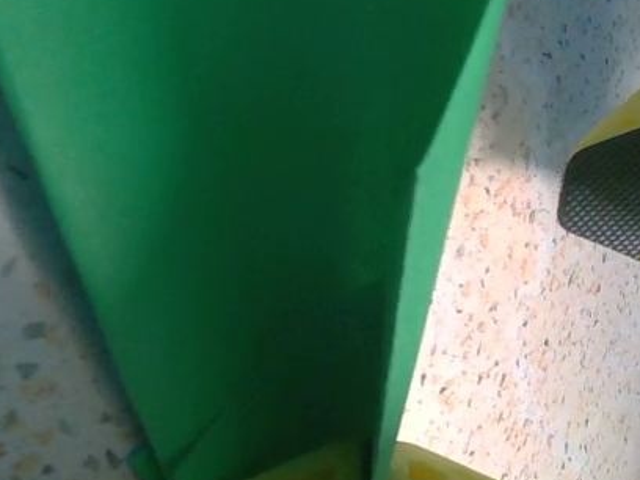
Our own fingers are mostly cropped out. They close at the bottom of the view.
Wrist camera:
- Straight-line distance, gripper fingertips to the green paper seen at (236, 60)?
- 6cm
